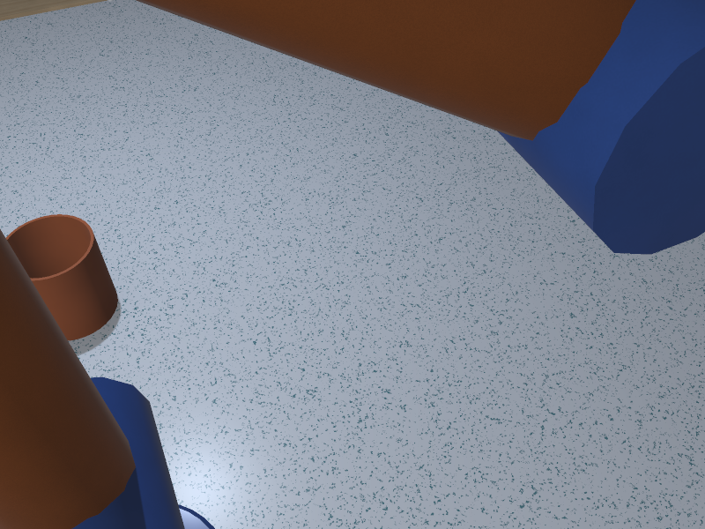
From the camera, how far is pixel 505,69?
(a) 9.0 inches
(b) 4.4 inches
(c) 18.2 inches
Answer: a
From the camera, how far is pixel 567,100?
(a) 15.3 inches
(b) 9.6 inches
(c) 6.0 inches
(d) 24.4 inches
Answer: b
From the camera, how far is pixel 491,112?
(a) 22.6 inches
(b) 9.8 inches
(c) 14.9 inches
Answer: b
From the camera, how far is pixel 17,232?
(a) 6.5 inches
(b) 13.5 inches
(c) 28.0 inches
(d) 58.2 inches
Answer: c
From the camera, how far is pixel 93,454?
(a) 14.0 inches
(b) 9.9 inches
Answer: a
From the camera, how far is pixel 373,65?
(a) 42.4 inches
(b) 8.8 inches
(c) 19.3 inches
Answer: b
Camera-to-pixel 650,373 range?
(a) 19.0 inches
(b) 9.2 inches
(c) 27.3 inches
(d) 13.2 inches
Answer: c
Report the point-to-point distance between pixel 567,100 and pixel 373,65.
(a) 5.2 inches
(b) 9.9 inches
(c) 2.8 inches
Answer: c
